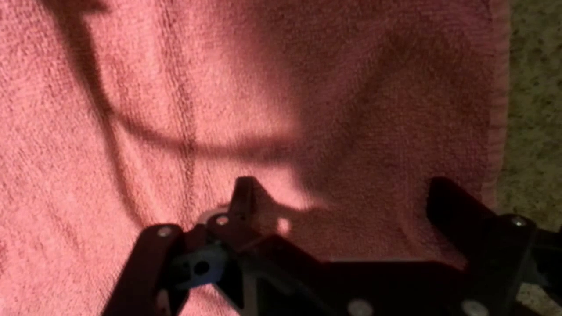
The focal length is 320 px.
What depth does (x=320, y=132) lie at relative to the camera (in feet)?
0.50

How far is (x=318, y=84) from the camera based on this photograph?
0.485 feet

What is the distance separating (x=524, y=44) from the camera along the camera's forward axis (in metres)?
0.14

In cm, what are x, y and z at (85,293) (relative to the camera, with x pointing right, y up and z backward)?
(-10.7, -7.3, -17.4)

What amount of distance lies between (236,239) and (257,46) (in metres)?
0.09

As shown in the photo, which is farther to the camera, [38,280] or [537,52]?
[38,280]

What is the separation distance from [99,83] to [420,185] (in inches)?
6.25

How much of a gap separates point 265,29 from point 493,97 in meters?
0.11

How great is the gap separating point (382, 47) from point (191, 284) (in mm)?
125

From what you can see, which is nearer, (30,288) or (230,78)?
(230,78)

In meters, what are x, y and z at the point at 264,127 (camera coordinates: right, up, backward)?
(-0.009, 0.015, -0.153)

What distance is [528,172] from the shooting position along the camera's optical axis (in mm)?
157

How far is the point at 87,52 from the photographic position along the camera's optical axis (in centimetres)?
14.3

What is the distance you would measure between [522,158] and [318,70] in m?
0.11

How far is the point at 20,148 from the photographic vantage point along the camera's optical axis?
155mm

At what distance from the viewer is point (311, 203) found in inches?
6.33

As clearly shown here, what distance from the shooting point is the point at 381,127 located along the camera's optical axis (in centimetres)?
15.3

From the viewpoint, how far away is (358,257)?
6.54 inches

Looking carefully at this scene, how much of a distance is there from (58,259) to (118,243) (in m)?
0.03

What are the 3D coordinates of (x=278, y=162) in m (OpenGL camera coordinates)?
(-0.002, -0.002, -0.157)
